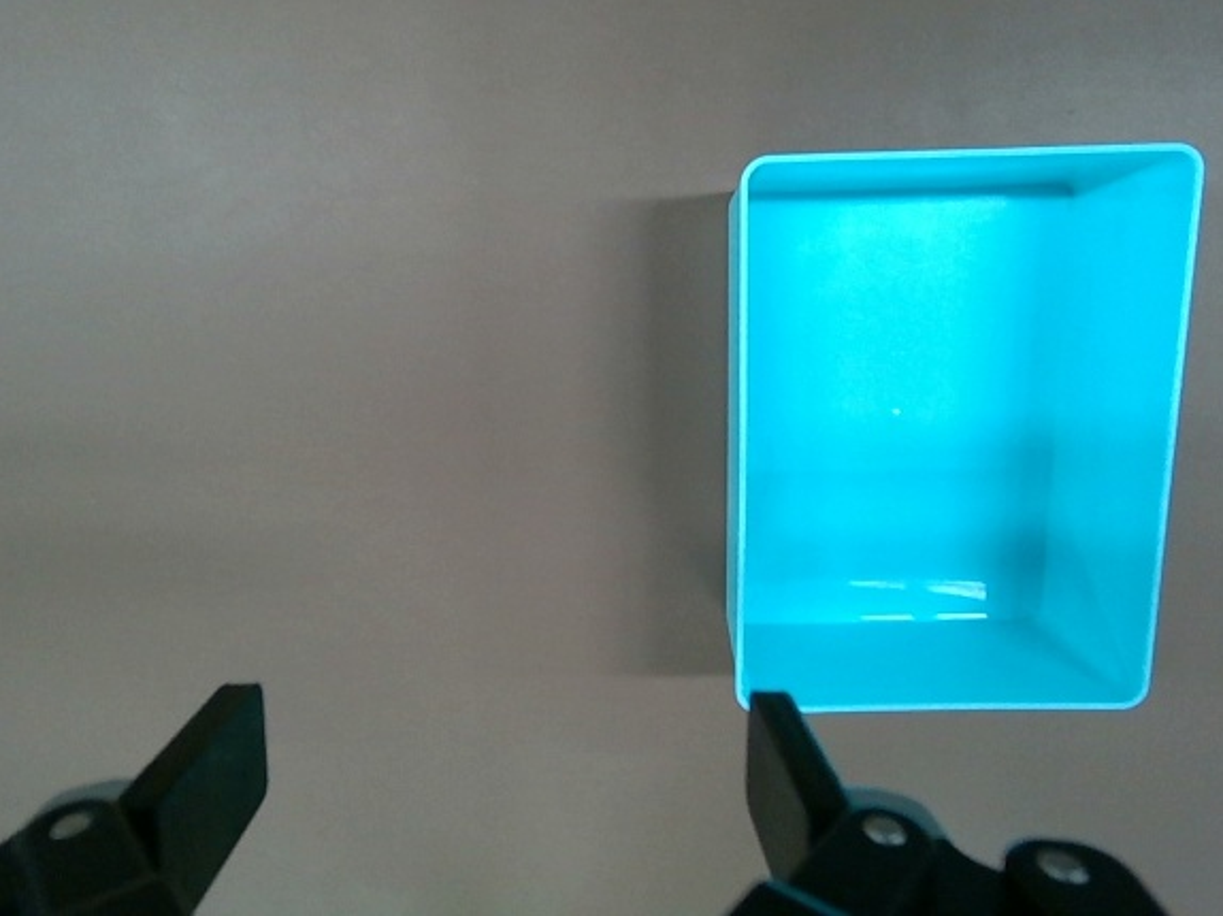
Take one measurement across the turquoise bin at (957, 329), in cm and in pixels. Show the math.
Actual span ≈ 24.3 cm
Edge pixels: (730, 426), (1174, 429)
Apparent span = √((1174 − 730)² + (429 − 426)²) = 444 px
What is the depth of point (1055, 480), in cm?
55.5
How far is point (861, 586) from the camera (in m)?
0.577
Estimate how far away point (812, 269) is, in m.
0.540
